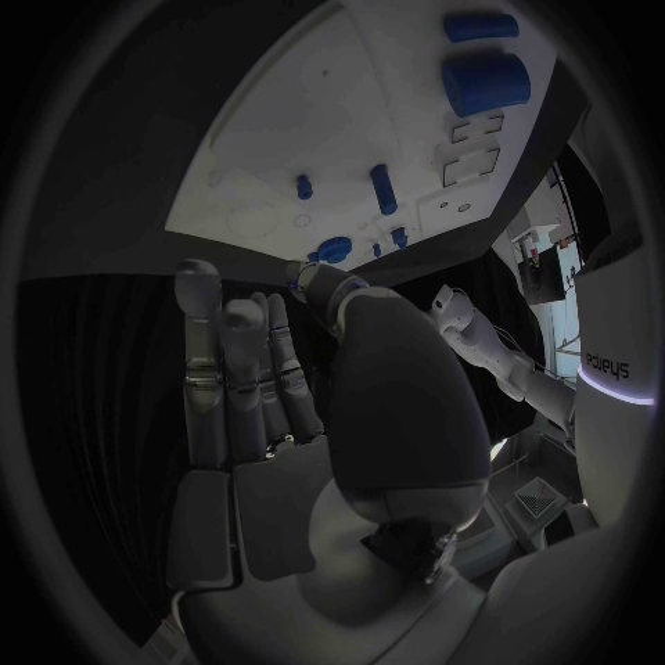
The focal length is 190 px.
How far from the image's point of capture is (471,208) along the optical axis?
0.237 meters

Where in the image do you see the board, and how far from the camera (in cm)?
(320, 125), 9.7 cm

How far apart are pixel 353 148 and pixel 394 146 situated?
36 millimetres

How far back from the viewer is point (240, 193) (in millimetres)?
149

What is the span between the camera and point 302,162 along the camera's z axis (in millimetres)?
125

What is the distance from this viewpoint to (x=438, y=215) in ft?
0.836

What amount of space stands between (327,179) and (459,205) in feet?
0.745

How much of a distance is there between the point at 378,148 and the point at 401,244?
0.671ft

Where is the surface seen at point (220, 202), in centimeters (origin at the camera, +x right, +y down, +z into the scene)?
(-10.5, -10.2, 15.0)

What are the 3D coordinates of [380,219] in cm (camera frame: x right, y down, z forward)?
(8.0, -13.6, 25.6)

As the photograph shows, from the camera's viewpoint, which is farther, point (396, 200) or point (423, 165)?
point (396, 200)

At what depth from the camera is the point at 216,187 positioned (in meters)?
0.131

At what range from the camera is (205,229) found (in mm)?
174

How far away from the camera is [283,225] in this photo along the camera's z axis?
22.0cm

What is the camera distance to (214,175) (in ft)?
0.389

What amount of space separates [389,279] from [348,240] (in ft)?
1.298

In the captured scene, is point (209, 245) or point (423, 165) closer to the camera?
point (423, 165)

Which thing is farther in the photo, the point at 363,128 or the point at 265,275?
the point at 265,275
